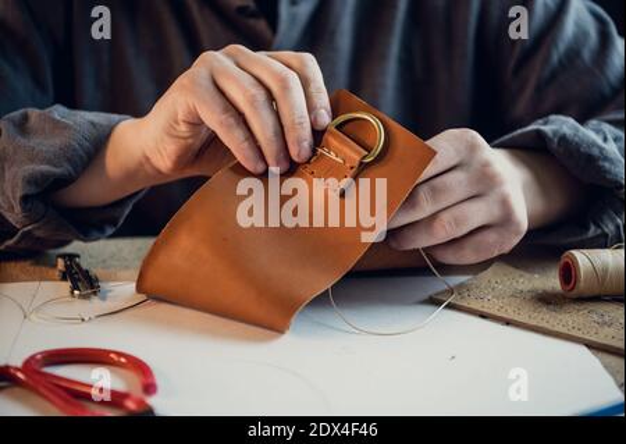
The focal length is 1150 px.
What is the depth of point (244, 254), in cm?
75.6
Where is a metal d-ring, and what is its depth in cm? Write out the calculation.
Pixel: (373, 123)
Endpoints: (347, 113), (381, 148)
Span in pixels = √((381 − 347)² + (148 − 113)²) = 49 px
Real span ≈ 3.1 cm
Distance from the camera = focal length × real span ÷ span in pixels = 1150 × 3.1 ÷ 49 = 72.8 cm
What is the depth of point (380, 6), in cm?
99.2
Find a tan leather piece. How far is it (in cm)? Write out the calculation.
Pixel: (278, 252)
Endpoints: (156, 297), (420, 141)
Span in pixels = √((420 − 156)² + (297 − 141)²) = 307 px
Real span ≈ 20.0 cm
Distance from the camera = focal length × real span ÷ span in pixels = 1150 × 20.0 ÷ 307 = 74.9 cm
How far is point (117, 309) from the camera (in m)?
0.77
